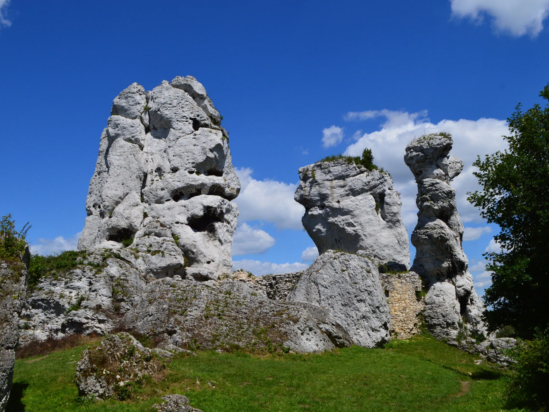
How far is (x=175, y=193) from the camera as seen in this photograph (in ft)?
95.7

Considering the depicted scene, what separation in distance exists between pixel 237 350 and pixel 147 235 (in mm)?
11776

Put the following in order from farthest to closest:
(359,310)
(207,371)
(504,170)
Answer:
1. (359,310)
2. (504,170)
3. (207,371)

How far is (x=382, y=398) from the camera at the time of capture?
13405mm

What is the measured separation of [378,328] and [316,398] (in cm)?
1022

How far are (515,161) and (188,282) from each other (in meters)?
14.7

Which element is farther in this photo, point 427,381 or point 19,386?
point 427,381

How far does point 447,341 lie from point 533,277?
36.6 feet

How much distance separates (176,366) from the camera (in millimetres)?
14111

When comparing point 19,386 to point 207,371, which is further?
point 207,371

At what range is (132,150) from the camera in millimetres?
30512

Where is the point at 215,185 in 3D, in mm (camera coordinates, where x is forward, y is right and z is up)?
(29617, -3909, 1375)

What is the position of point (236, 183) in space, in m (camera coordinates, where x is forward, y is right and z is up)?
(31.51, -2.69, 1.57)

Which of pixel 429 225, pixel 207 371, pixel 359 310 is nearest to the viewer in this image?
pixel 207 371

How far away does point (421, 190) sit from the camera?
29.7 meters

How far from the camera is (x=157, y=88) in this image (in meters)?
31.9

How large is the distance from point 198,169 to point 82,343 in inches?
560

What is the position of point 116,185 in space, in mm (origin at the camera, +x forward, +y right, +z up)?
(29448, -10475, 1384)

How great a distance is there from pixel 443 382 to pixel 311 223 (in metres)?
16.0

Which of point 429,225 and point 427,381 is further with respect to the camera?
point 429,225

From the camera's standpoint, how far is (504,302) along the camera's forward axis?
16.8 metres

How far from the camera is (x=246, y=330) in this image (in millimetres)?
18654

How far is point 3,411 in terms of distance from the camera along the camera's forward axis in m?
10.0
